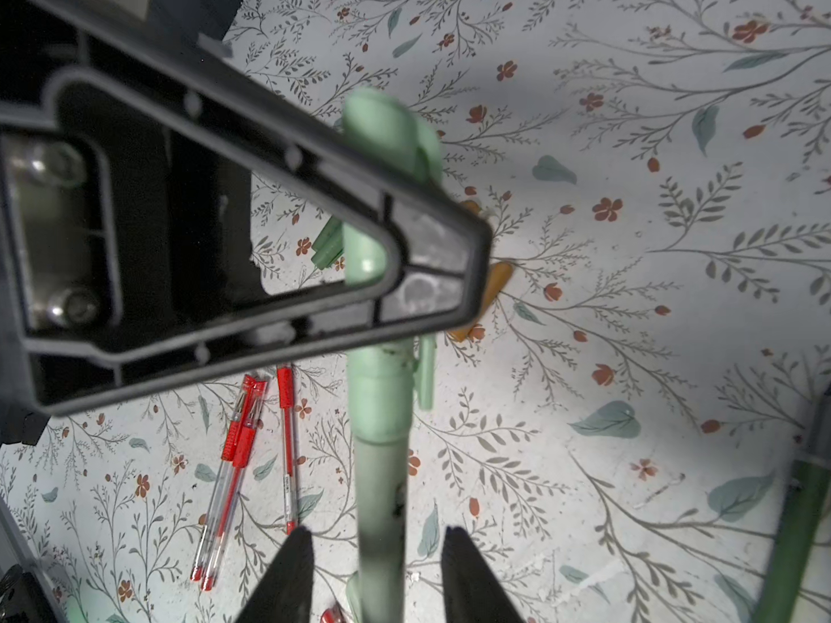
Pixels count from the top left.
1. What forward distance along the gripper's axis separates the fingertips from the green pen at x=813, y=465? Reply in plain English.
The forward distance from the fingertips along the gripper's axis to the green pen at x=813, y=465 is 67 mm.
2. How far left/right must the TCP travel to sit in line with the green pen at x=813, y=465? Reply in plain English.
Lining my fingers up with the green pen at x=813, y=465 takes a sideways move of 192 mm right.
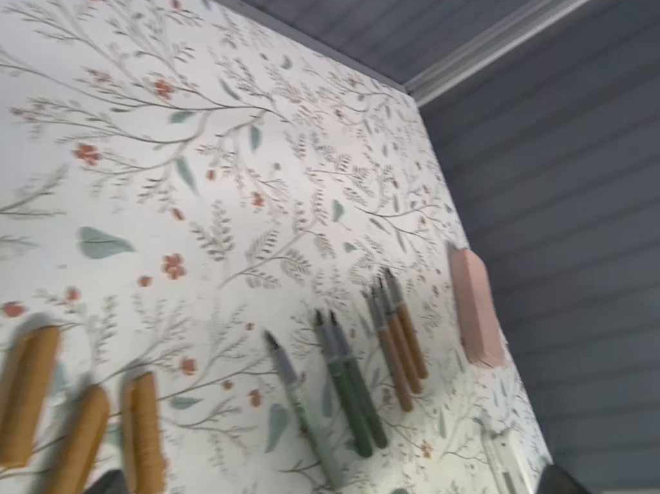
3. What forward distance along the gripper's axis separates the fingertips from the brown pen at x=396, y=290? Reply in plain English.
The forward distance from the fingertips along the gripper's axis to the brown pen at x=396, y=290 is 350 mm.
4. How far left/right must the TCP travel to sit in line with the brown pen at x=396, y=290? Reply in plain English.
Lining my fingers up with the brown pen at x=396, y=290 takes a sideways move of 76 mm right.
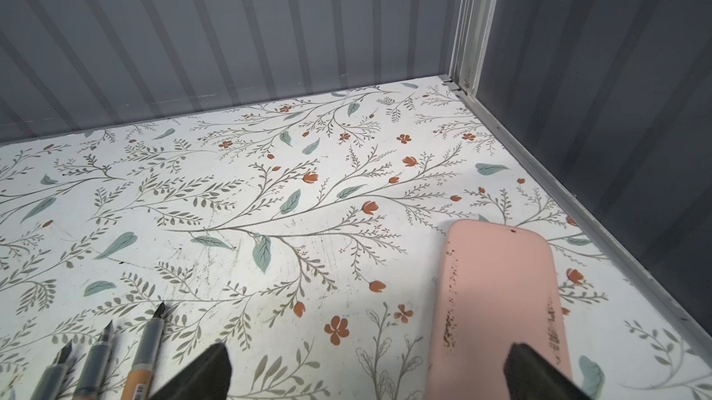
5. What forward distance along the gripper's axis separates the fingertips from the pen at x=42, y=399? Reply in plain English.
The forward distance from the fingertips along the gripper's axis to the pen at x=42, y=399 is 31 mm.
6. How far left/right must the TCP travel to sit in line with the pen at x=42, y=399? Reply in plain English.
Lining my fingers up with the pen at x=42, y=399 takes a sideways move of 186 mm left.
